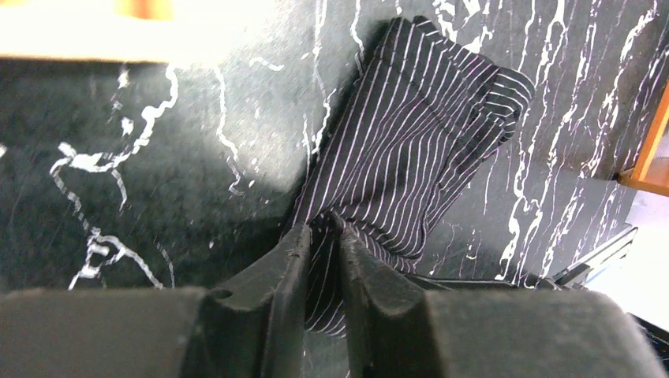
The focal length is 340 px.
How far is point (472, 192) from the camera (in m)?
0.240
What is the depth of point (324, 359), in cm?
20.6
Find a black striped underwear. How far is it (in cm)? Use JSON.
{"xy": [438, 104], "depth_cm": 17.6}
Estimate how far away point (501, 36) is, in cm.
20.2
